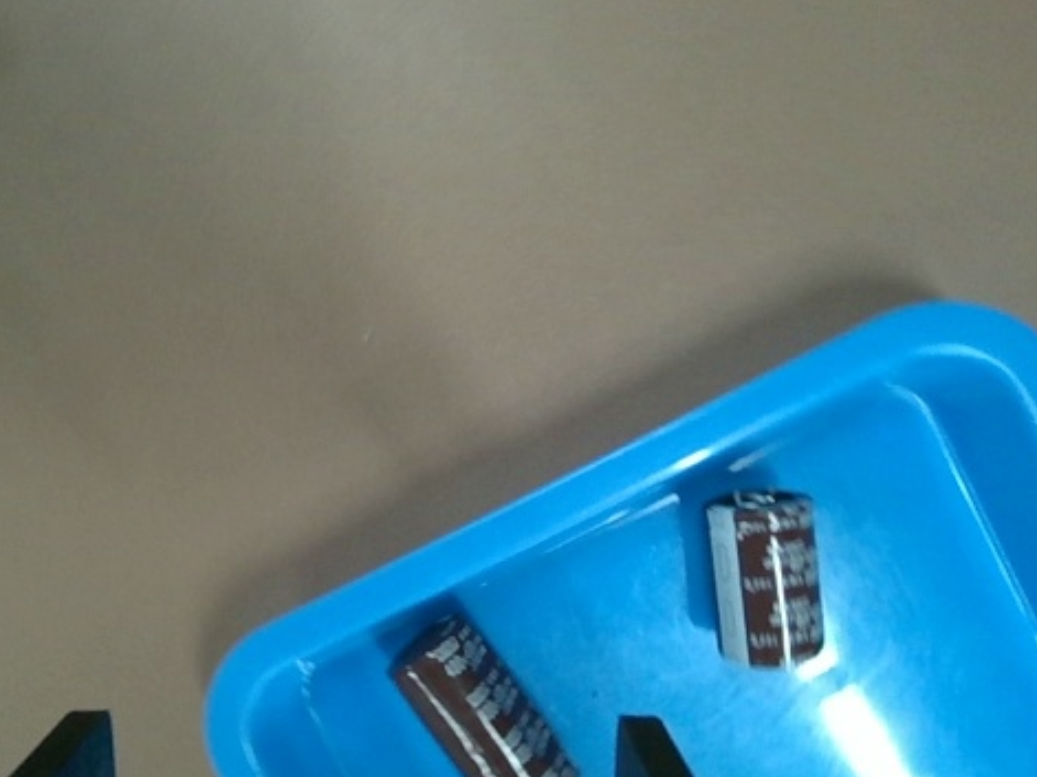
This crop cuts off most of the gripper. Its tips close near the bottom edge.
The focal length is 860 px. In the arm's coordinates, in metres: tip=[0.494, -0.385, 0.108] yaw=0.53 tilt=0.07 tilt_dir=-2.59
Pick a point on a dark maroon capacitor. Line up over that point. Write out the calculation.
Dark maroon capacitor: at (459, 683)
Spot straight below the gripper: (407, 618)
Gap right in the picture: about 0.015 m
Gap up in the picture: about -0.014 m
Picture right, in the arm's axes = (cos(yaw), sin(yaw)) = (cos(0.53), sin(0.53)) = (0.863, 0.506)
Picture up, in the arm's axes = (-sin(yaw), cos(yaw)) = (-0.506, 0.863)
Move = gap right * picture right + gap up * picture up = 0.015 * (0.863, 0.506) + (-0.014) * (-0.506, 0.863) = (0.020, -0.004) m
New position = tip + move = (0.494, -0.385) + (0.020, -0.004) = (0.514, -0.389) m
Distance to move = sqrt(0.020^2 + (-0.004)^2) = 0.02040 m
Already lined up (within 0.02 m)? 0.02040 >= 0.02, so no
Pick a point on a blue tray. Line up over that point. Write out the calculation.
Blue tray: at (947, 742)
Spot straight below the gripper: (407, 618)
Gap right in the picture: about 0.166 m
Gap up in the picture: about -0.043 m
Picture right, in the arm's axes = (cos(yaw), sin(yaw)) = (cos(0.53), sin(0.53)) = (0.863, 0.506)
Picture up, in the arm's axes = (-sin(yaw), cos(yaw)) = (-0.506, 0.863)
Move = gap right * picture right + gap up * picture up = 0.166 * (0.863, 0.506) + (-0.043) * (-0.506, 0.863) = (0.165, 0.047) m
New position = tip + move = (0.494, -0.385) + (0.165, 0.047) = (0.659, -0.338) m
Distance to move = sqrt(0.165^2 + 0.047^2) = 0.172 m
Already lined up (within 0.02 m)? 0.172 >= 0.02, so no
